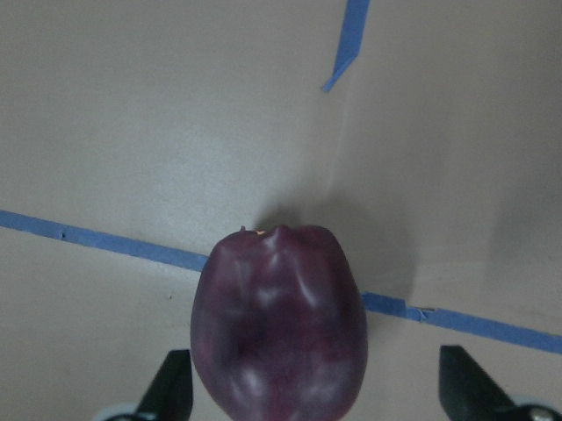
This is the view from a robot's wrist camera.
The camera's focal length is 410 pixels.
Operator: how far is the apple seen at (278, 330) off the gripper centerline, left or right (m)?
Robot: left 0.013
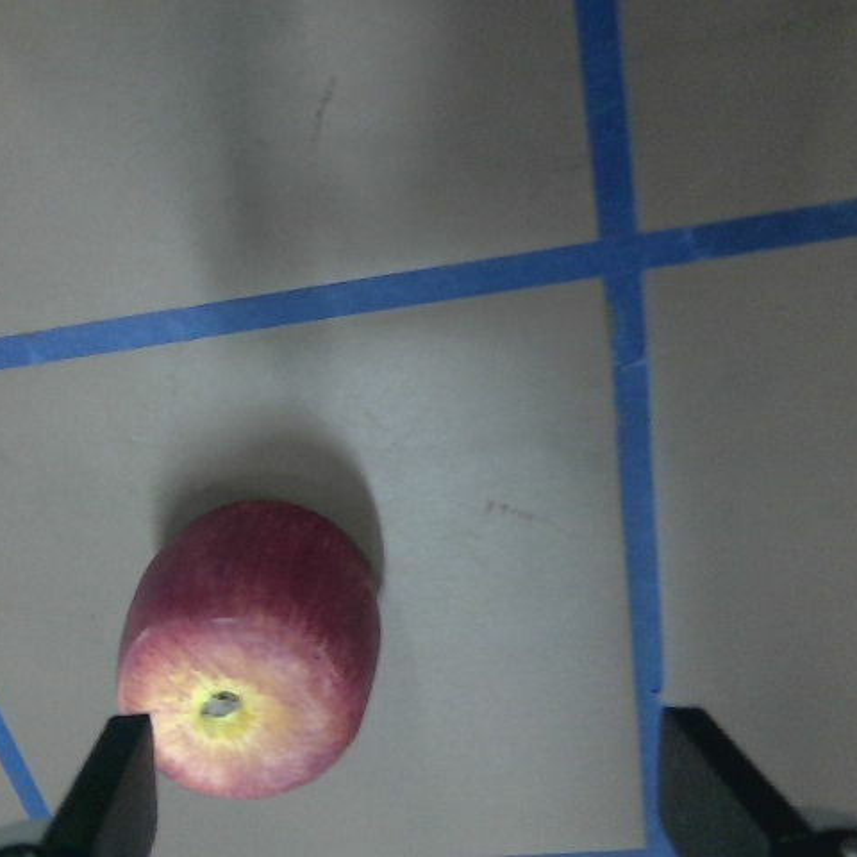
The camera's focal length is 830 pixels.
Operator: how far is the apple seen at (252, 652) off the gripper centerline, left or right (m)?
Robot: left 0.034
